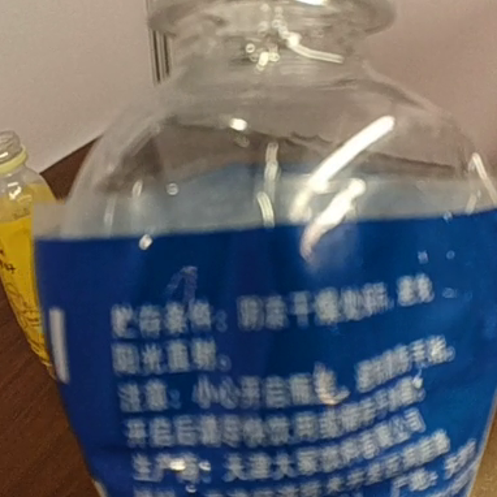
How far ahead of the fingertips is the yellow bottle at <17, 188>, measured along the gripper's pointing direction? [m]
0.142 metres
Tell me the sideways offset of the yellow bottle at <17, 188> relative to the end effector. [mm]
175 millimetres left
